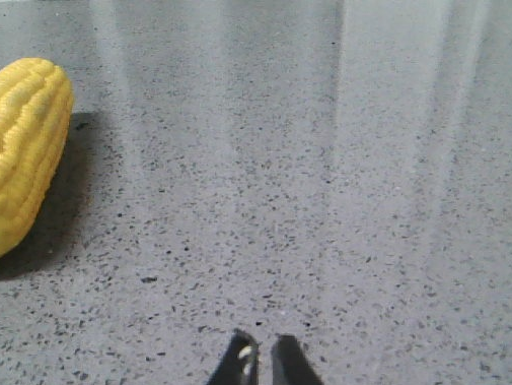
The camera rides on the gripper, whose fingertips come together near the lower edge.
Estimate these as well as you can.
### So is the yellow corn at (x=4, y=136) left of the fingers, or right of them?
left

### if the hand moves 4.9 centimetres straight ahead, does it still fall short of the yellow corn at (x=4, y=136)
yes

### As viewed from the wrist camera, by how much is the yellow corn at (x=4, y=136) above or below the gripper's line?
3.6 centimetres up

